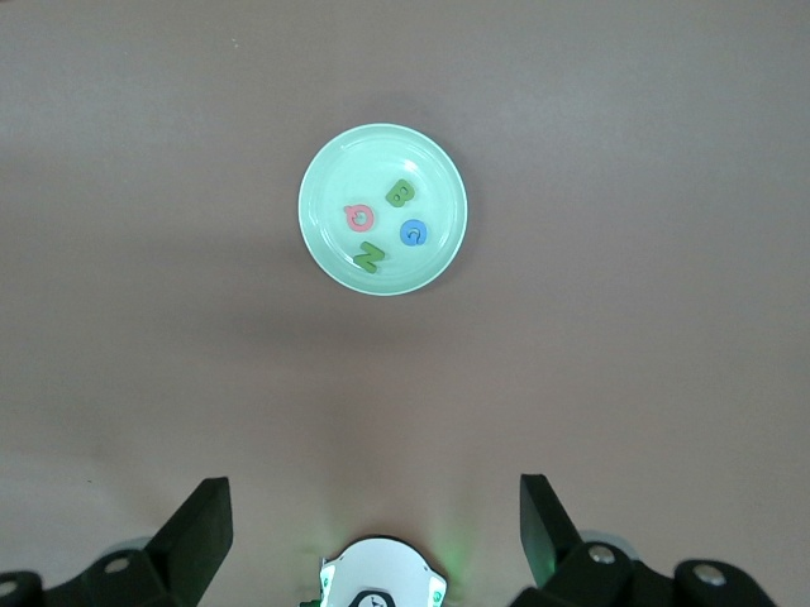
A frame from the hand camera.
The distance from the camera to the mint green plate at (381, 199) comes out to 58.8cm.
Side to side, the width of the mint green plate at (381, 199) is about 19.6cm.
